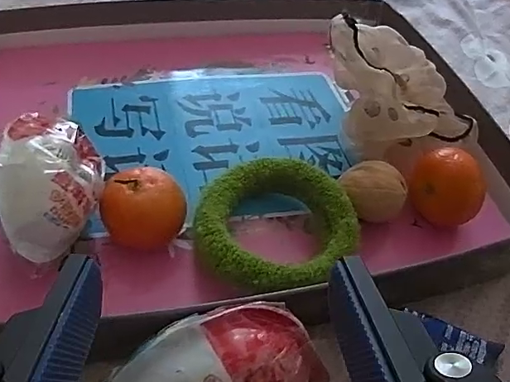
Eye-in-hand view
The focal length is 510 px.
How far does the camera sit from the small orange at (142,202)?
Approximately 21.1 centimeters.
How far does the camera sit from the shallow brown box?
Approximately 17.4 centimeters.
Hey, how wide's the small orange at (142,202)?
roughly 3.7 centimeters
